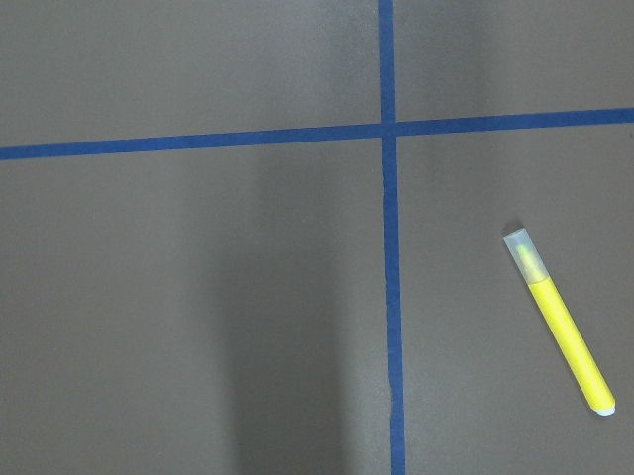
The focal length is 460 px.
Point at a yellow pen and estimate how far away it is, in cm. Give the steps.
Pixel: (595, 390)
Endpoints: (514, 232), (608, 415)
Size in the image = sqrt((608 - 514)**2 + (415 - 232)**2) = 206 px
Physical size ~ 13.5 cm
Distance from the camera = focal length * physical size / size in the image = 460 * 13.5 / 206 = 30.1 cm
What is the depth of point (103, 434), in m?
0.360
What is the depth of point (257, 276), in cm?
34.1
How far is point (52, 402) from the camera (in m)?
0.365
